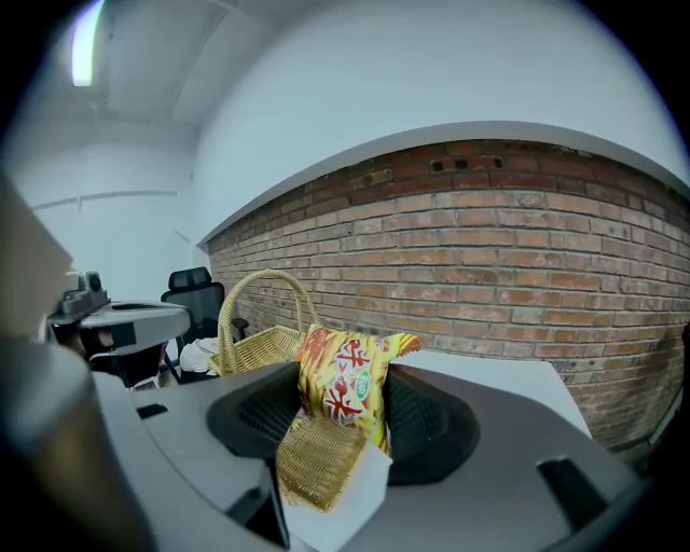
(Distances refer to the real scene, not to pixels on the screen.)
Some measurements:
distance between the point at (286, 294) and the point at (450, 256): 81 centimeters
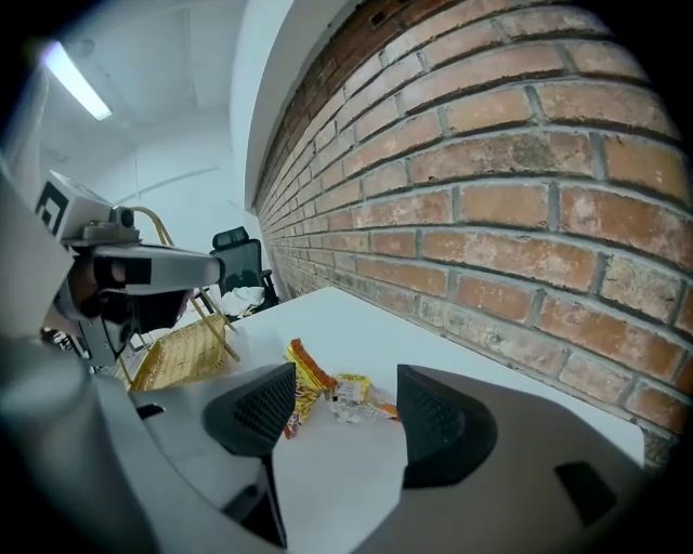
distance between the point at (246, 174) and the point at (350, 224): 102 centimeters
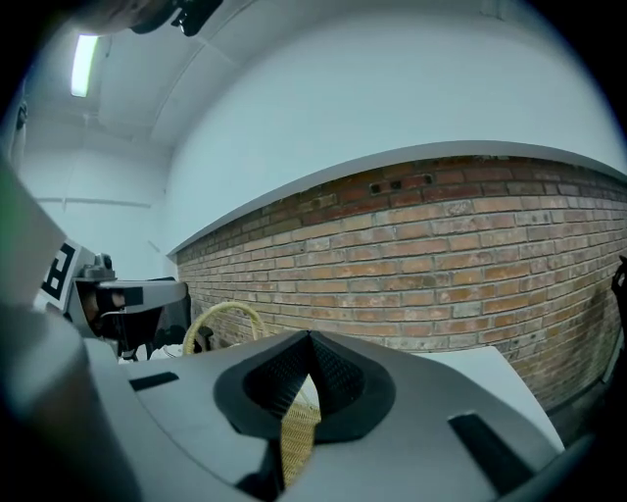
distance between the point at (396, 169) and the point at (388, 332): 61 centimeters
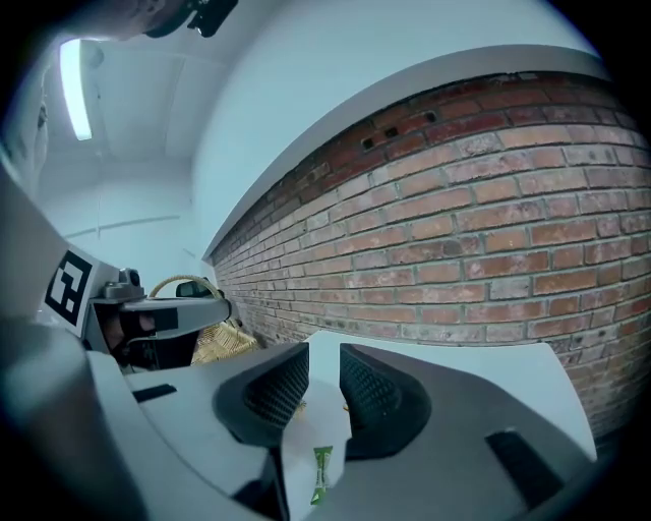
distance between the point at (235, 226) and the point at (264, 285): 57 centimeters
